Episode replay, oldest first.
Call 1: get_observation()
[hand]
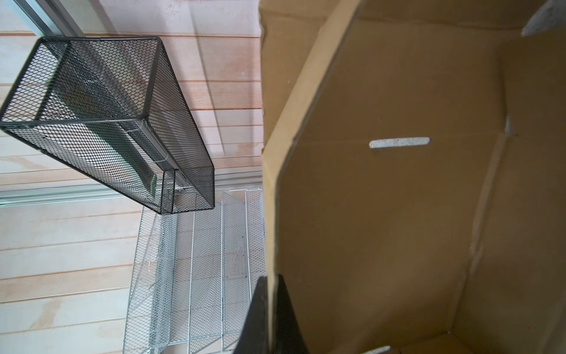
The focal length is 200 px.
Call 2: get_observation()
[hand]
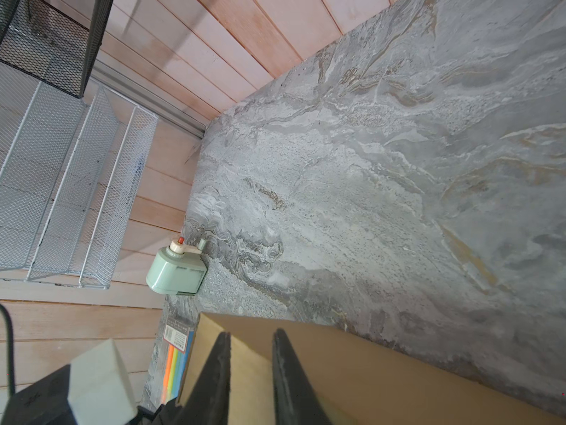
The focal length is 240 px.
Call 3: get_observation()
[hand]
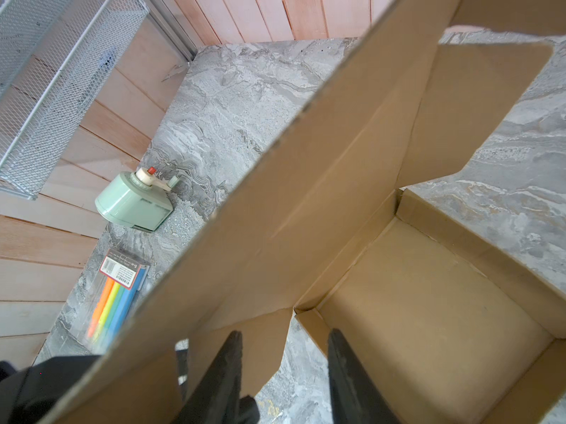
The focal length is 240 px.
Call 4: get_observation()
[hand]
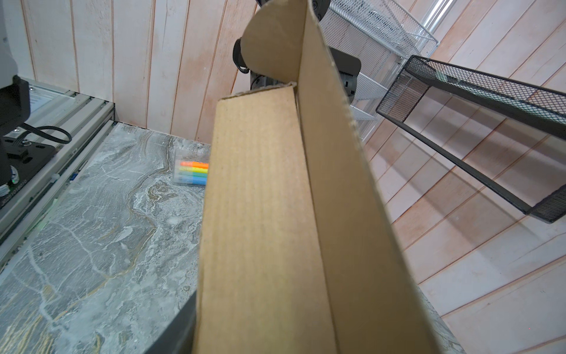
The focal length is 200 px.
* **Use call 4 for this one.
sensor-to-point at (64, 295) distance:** 21.5 cm
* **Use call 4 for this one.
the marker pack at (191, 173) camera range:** 41.7 cm
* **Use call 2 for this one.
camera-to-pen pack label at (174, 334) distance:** 40.7 cm
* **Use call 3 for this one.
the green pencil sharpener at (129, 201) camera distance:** 34.2 cm
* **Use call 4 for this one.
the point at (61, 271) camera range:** 22.9 cm
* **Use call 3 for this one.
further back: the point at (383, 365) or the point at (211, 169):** the point at (211, 169)
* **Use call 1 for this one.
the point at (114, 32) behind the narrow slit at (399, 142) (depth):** 11.8 cm
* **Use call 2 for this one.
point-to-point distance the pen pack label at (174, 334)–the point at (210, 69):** 47.3 cm
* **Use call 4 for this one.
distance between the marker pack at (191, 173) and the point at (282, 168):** 36.6 cm
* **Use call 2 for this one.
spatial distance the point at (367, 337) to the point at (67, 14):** 62.6 cm
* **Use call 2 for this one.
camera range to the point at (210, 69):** 44.9 cm
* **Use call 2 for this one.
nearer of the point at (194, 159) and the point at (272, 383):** the point at (272, 383)
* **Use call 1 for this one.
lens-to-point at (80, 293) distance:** 53.3 cm
